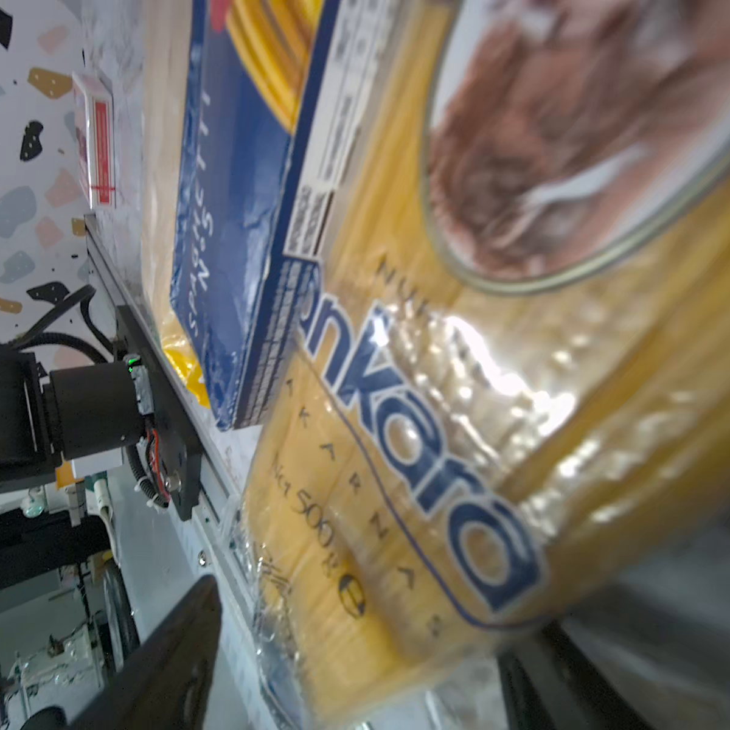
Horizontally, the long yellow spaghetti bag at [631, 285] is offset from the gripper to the right.
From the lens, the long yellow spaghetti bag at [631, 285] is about 1.9 inches away.
